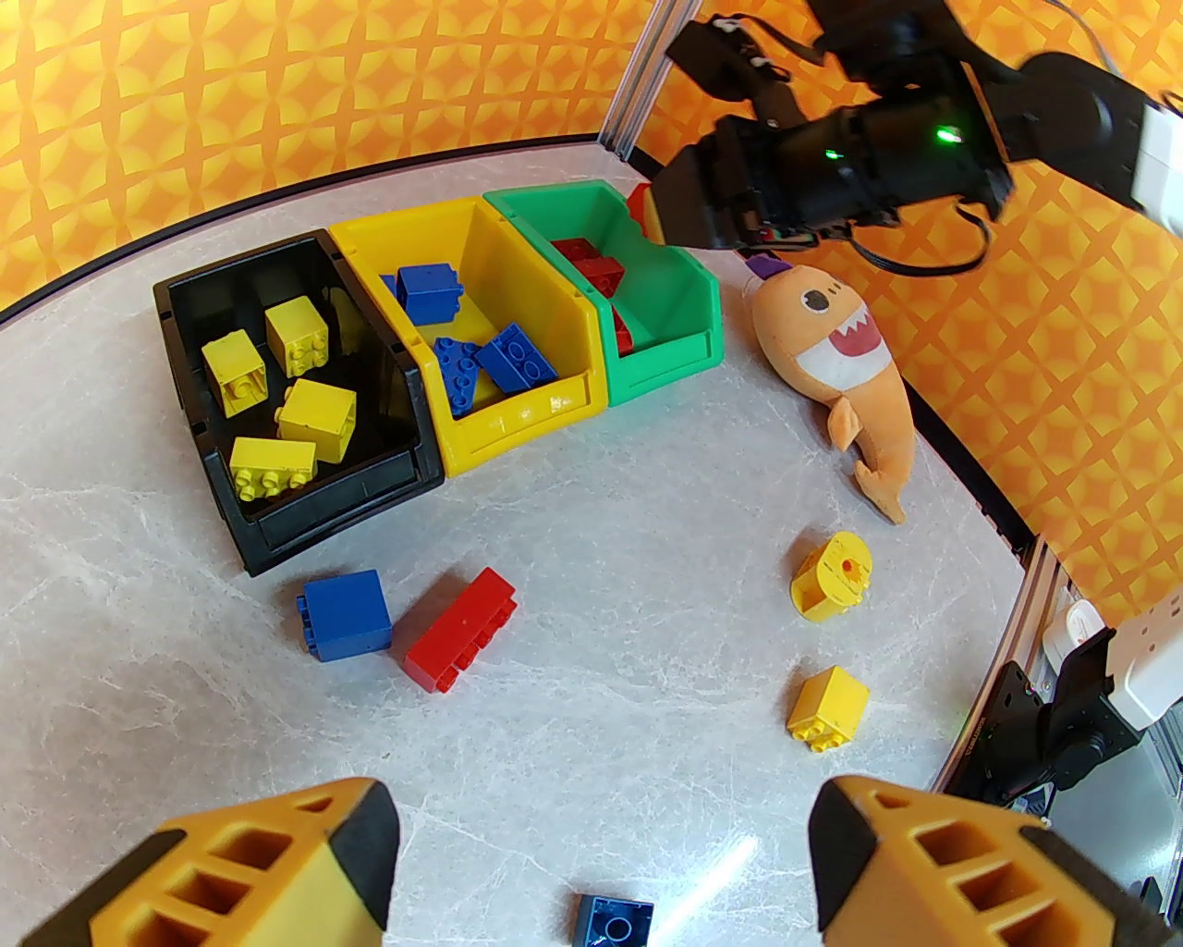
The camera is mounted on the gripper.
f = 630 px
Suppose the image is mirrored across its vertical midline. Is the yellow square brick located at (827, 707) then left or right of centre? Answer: Left.
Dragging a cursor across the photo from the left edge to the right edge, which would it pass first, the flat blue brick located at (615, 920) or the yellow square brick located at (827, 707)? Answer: The flat blue brick.
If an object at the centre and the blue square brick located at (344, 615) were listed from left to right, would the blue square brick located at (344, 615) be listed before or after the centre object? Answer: Before.
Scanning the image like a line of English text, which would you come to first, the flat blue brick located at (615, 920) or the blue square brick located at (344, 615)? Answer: The blue square brick.
